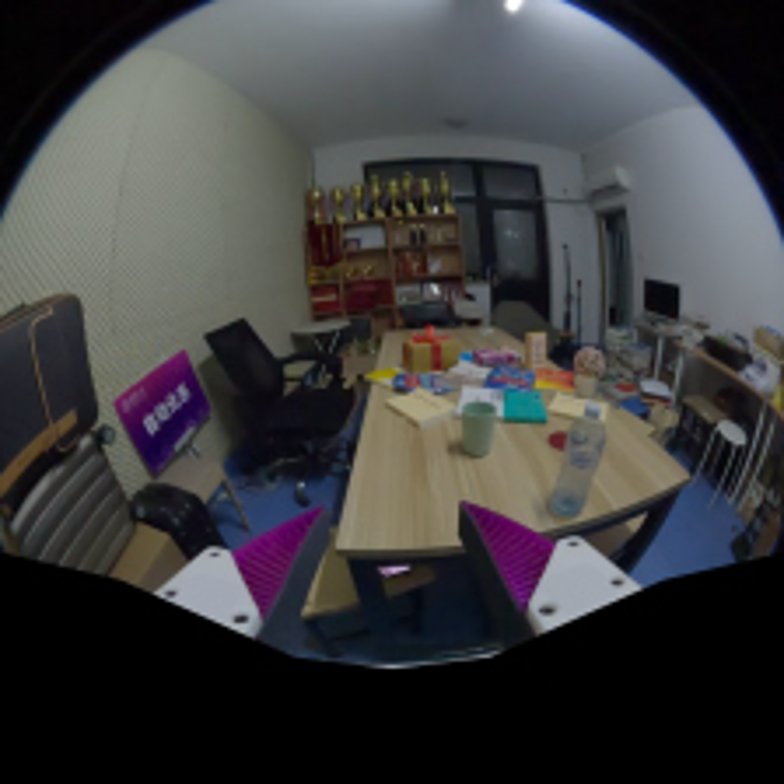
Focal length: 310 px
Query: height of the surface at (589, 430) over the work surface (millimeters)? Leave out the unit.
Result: 179
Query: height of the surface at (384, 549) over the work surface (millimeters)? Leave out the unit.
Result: 0
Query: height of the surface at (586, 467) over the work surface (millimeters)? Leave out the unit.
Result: 117
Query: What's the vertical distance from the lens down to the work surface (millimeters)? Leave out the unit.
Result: 421
